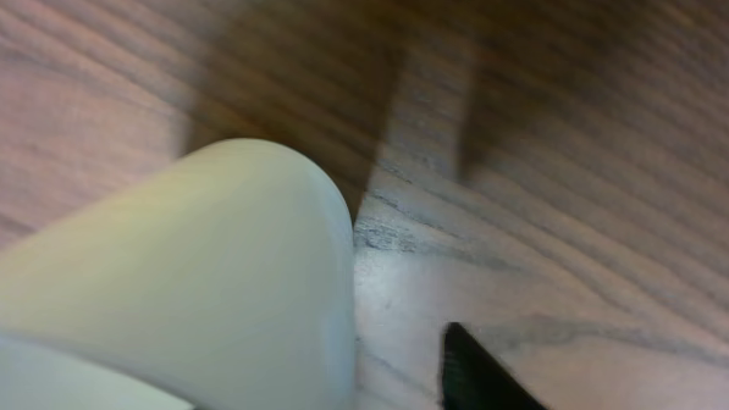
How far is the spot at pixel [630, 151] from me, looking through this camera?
Somewhere near 10.6 centimeters.
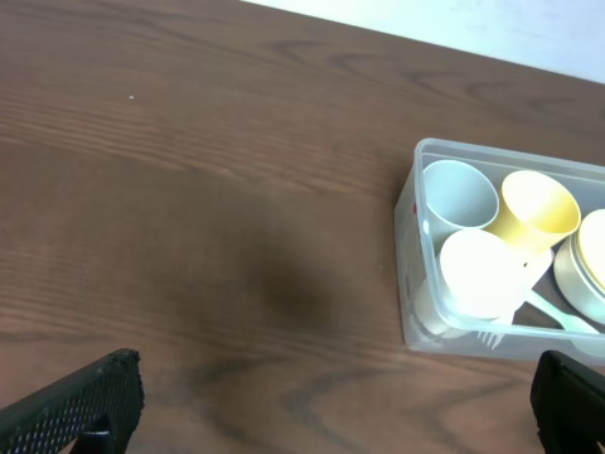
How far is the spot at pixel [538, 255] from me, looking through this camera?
Somewhere near 39.8 centimeters.
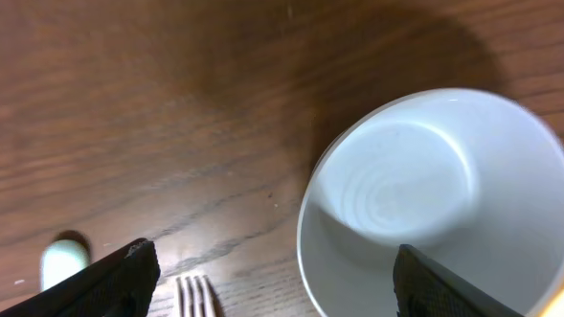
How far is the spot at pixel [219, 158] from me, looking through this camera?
Somewhere near 16.6 centimeters.
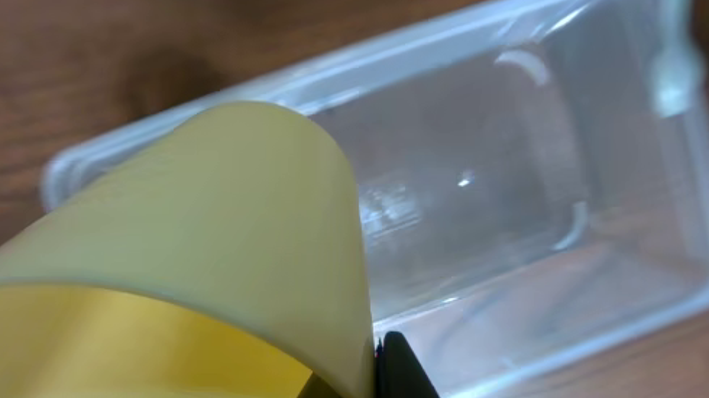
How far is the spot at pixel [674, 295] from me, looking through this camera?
Somewhere near 34.2 centimeters.
